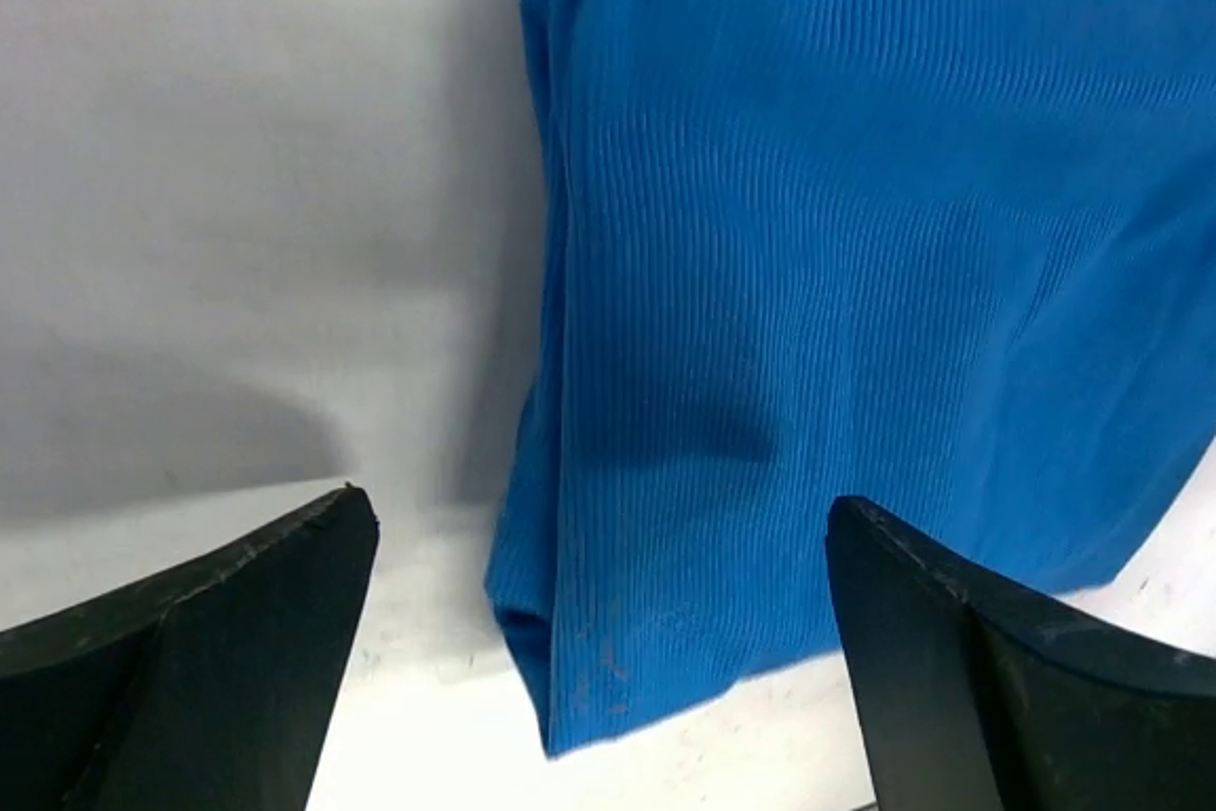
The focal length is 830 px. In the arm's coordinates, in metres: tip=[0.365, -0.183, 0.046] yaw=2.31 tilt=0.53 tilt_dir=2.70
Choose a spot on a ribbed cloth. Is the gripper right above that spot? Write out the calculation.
Ribbed cloth: pixel (934, 191)
Going straight down, the gripper lands at: (589, 503)
Error right in the picture ~ 0.075 m
Error up in the picture ~ 0.042 m
Picture right, in the arm's axes = (cos(yaw), sin(yaw)) = (cos(2.31), sin(2.31)) = (-0.674, 0.739)
Picture up, in the arm's axes = (-sin(yaw), cos(yaw)) = (-0.739, -0.674)
Move = error right * picture right + error up * picture up = 0.075 * (-0.674, 0.739) + 0.042 * (-0.739, -0.674) = (-0.082, 0.027) m
New position = tip + move = (0.365, -0.183) + (-0.082, 0.027) = (0.283, -0.156) m
Distance to move = sqrt((-0.082)**2 + 0.027**2) = 0.086 m
Lined up (within 0.02 m)? 0.086 >= 0.02, so no
